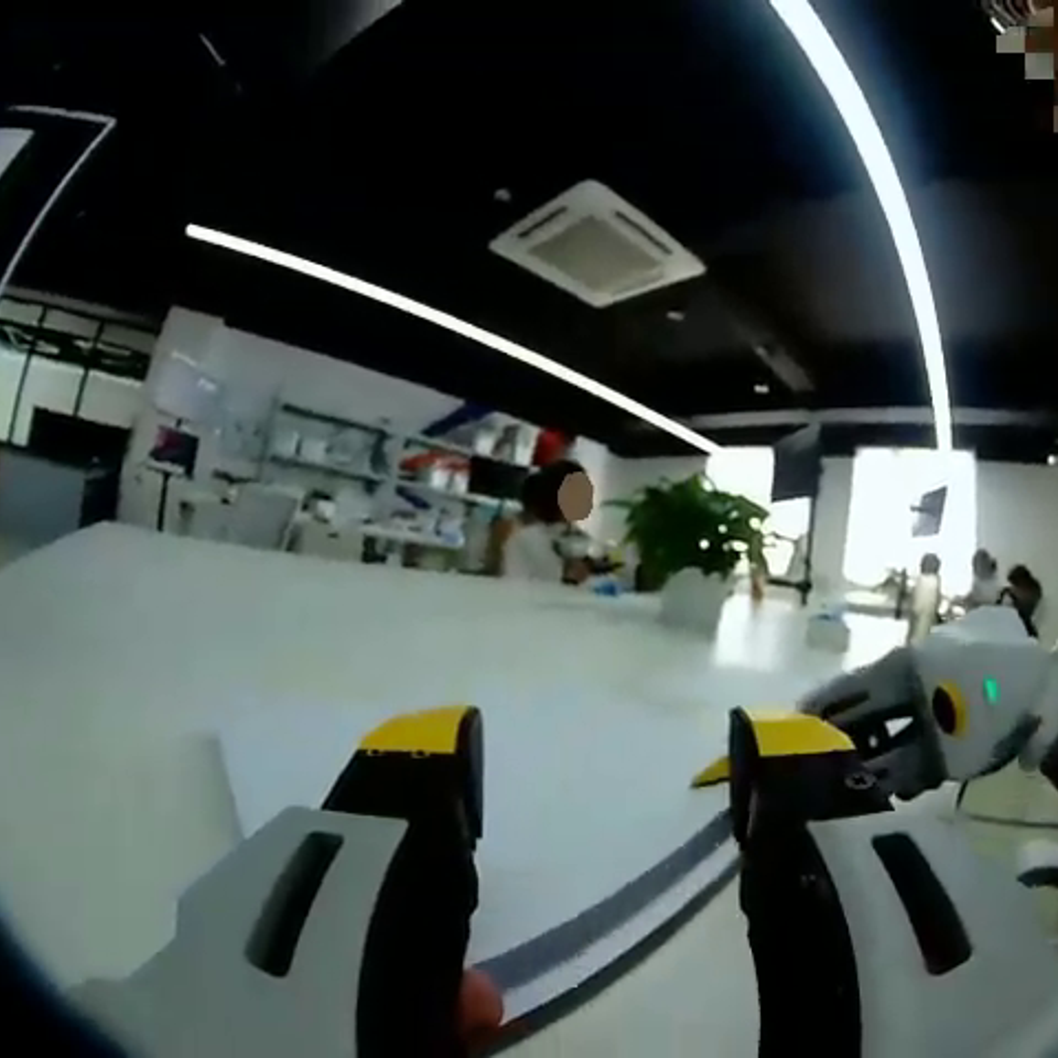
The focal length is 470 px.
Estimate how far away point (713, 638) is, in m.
0.866
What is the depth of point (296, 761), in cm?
18.1
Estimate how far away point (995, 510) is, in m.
4.097
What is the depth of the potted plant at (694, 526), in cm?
95.8
